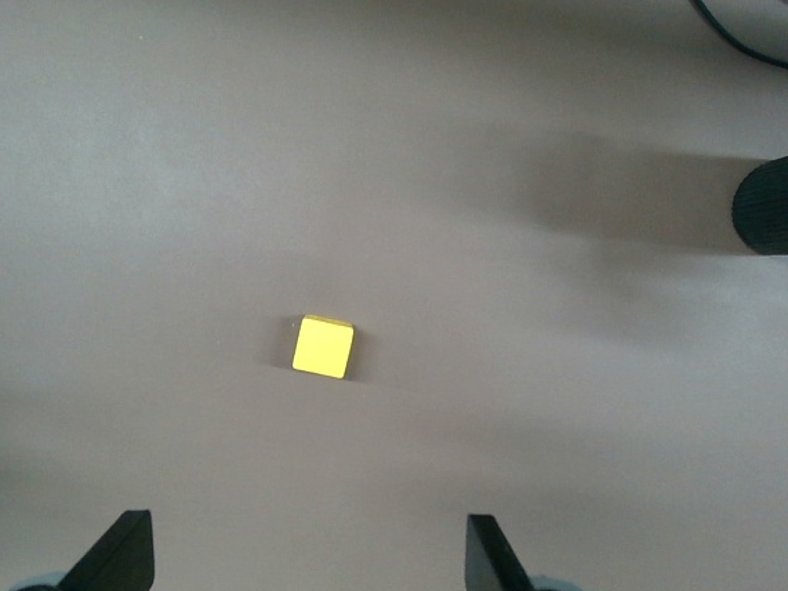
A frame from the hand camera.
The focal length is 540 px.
In the gripper's own frame, what's the up/down move from the current aim to the yellow block near (323, 348) in cm? Positive means up. Answer: +0.5
Give the along-axis distance from the fingertip plane to the yellow block near (323, 348). [cm] Answer: 35.2
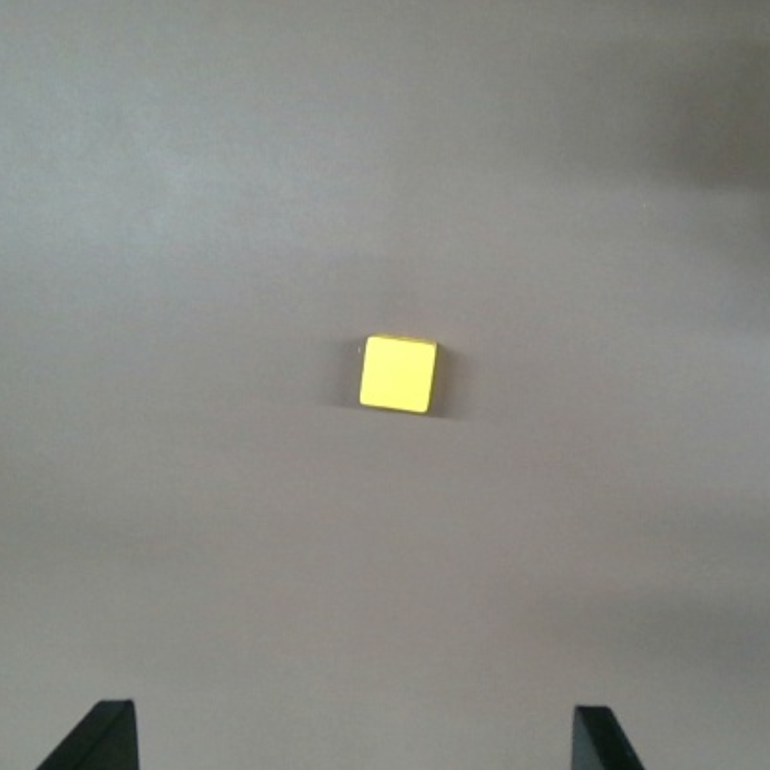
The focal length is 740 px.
In the gripper's own frame, what's the up/down move from the current aim to the yellow block near (399, 364) in cm? Use signs: + is up. Answer: +8.1
Give the along-axis distance from the fingertip plane to the yellow block near (399, 364). [cm] Answer: 38.8
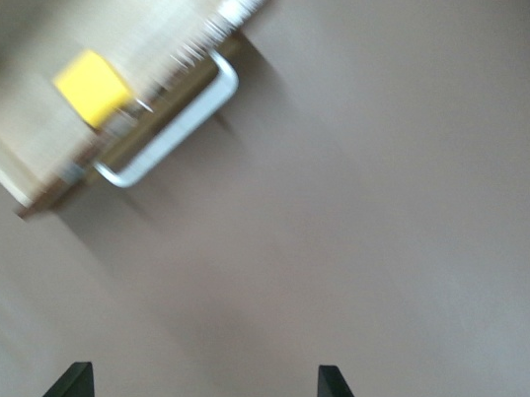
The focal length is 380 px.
In the gripper's own frame, what's the up/down move from the current aim to the white handle near (224, 86) in cm? Positive means up. Answer: +18.0
Give the along-axis distance from the fingertip plane to the white handle near (224, 86). [cm] Answer: 22.8
